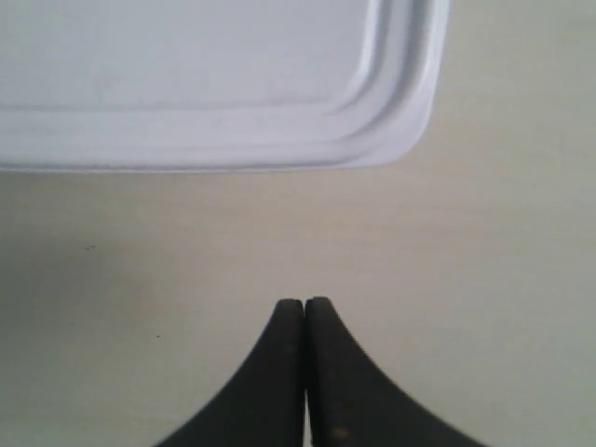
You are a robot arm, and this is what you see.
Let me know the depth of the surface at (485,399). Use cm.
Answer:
17.7 cm
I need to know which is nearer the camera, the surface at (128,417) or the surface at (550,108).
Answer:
the surface at (550,108)
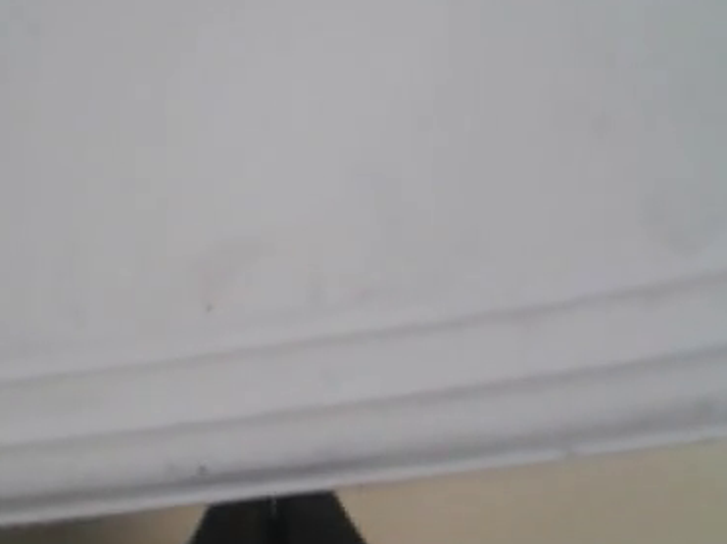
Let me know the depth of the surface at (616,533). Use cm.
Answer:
14.8 cm
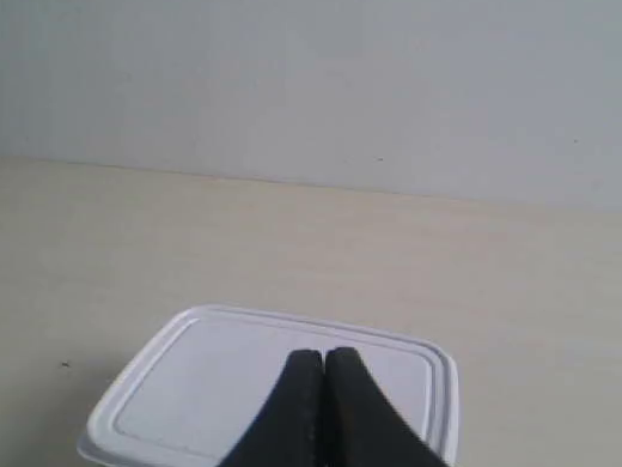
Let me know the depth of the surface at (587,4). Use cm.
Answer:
56.8 cm
